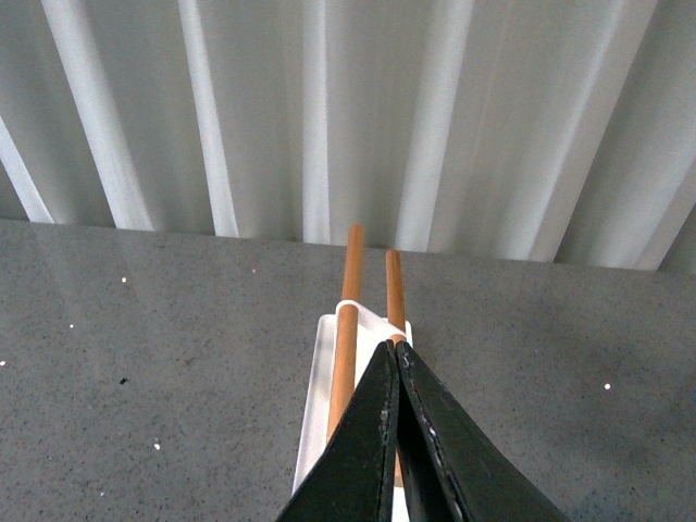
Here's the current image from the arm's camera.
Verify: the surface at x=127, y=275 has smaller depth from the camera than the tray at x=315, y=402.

no

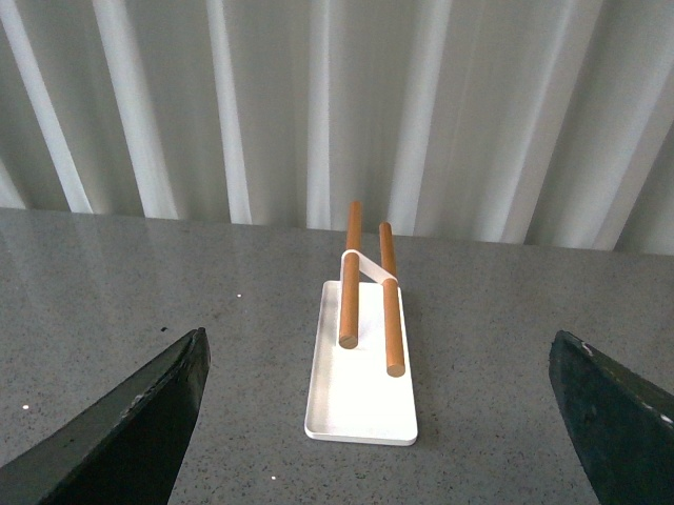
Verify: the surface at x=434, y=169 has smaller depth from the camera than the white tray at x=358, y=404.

no

